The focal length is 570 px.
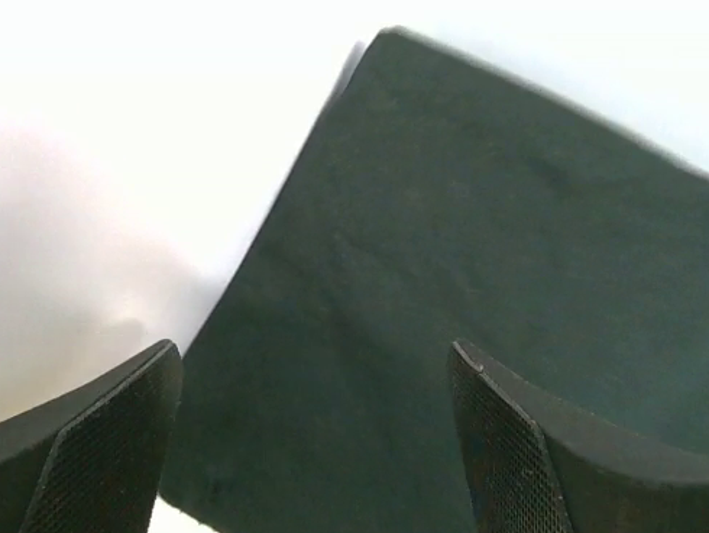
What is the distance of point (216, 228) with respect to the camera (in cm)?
26.3

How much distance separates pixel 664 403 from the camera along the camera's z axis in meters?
0.247

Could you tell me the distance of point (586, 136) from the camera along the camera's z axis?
0.266m

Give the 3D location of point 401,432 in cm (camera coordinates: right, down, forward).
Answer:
(2.0, 7.0, 23.7)

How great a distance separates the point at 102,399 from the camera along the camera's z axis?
100 mm

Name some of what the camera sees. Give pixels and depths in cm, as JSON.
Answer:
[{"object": "folded black shirt", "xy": [492, 246], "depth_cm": 26.4}]

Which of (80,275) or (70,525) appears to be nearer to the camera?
(70,525)

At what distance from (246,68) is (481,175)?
0.412ft

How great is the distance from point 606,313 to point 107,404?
0.222 metres

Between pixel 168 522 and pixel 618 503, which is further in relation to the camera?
pixel 168 522

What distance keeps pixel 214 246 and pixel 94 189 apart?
65 millimetres

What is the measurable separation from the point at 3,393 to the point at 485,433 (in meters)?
0.233

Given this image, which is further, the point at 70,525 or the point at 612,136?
the point at 612,136

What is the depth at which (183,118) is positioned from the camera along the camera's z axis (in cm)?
27.4

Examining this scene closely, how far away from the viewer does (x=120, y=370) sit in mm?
119

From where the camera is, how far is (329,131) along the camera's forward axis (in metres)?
0.265

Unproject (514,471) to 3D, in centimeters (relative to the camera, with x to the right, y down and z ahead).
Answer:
(2.7, 3.5, 9.7)

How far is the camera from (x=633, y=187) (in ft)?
0.873
